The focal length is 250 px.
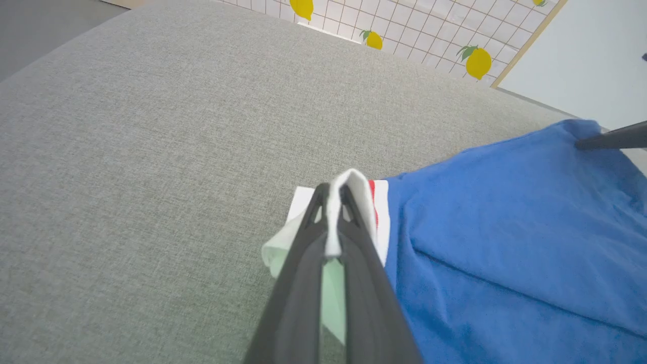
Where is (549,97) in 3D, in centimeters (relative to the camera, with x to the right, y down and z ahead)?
(93.1, -30.8, 96.5)

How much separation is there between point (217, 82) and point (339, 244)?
0.689 feet

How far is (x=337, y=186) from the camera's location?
91 millimetres

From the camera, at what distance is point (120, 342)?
0.369ft

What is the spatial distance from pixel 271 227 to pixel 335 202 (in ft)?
0.272

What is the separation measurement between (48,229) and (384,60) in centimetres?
35.9

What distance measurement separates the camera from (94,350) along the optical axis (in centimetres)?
10.9

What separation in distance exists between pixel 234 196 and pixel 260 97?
0.339ft

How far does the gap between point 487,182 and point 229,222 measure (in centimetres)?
20.6

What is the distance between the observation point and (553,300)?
0.497 ft

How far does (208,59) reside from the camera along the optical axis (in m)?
0.244

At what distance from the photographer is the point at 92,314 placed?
0.380 feet

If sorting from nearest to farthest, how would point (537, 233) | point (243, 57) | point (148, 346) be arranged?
1. point (148, 346)
2. point (537, 233)
3. point (243, 57)

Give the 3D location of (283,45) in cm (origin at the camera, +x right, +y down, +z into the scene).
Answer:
(-4.6, -15.0, 28.9)

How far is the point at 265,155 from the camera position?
185 mm

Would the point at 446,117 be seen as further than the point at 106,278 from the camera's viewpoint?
Yes

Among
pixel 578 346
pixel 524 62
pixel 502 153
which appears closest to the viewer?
pixel 578 346

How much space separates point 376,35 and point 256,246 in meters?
0.838

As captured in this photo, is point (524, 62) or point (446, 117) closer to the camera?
point (446, 117)

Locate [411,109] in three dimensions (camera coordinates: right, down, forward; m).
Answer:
(0.094, -0.066, 0.256)

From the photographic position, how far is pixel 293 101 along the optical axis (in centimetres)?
22.6

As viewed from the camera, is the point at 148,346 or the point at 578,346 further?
the point at 578,346

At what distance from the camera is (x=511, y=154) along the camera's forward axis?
231mm
